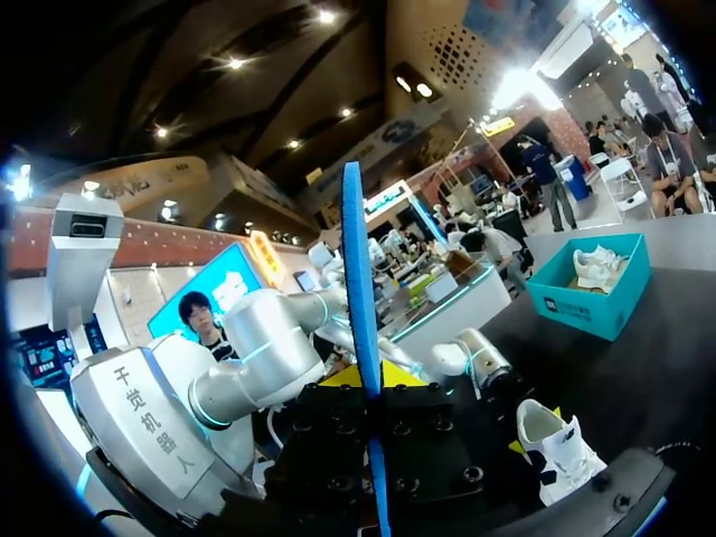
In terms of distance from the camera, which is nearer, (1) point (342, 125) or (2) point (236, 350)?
(2) point (236, 350)

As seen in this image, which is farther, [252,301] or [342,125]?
[342,125]

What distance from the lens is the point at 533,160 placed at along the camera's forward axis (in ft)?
8.269

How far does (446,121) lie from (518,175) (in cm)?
252.8

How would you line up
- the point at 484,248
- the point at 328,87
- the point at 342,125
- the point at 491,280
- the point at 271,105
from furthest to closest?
the point at 342,125
the point at 328,87
the point at 271,105
the point at 484,248
the point at 491,280

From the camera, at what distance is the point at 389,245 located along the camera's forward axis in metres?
2.803

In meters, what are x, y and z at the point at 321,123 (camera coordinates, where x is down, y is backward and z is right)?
(-3.951, -5.120, -1.373)

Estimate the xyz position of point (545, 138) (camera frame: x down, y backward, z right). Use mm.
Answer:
(-3490, -4041, 4356)

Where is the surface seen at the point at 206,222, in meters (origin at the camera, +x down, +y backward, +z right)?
(-0.994, -3.518, -3.145)

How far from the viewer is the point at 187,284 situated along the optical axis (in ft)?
4.010

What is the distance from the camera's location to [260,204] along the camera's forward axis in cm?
479.1

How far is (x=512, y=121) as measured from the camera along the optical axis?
14.484ft

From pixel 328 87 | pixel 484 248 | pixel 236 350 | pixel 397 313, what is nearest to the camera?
pixel 236 350

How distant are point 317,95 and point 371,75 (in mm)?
1572

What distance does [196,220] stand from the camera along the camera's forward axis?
10.271 feet

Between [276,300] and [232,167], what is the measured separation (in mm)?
5214

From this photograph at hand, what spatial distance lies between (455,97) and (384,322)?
644.0cm

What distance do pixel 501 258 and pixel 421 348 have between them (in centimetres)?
125.3

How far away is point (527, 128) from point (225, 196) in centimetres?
728.3

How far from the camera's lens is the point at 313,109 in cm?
449.5

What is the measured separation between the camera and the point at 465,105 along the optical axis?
483.5 cm

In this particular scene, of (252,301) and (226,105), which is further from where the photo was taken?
(226,105)

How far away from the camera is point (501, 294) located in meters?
1.384
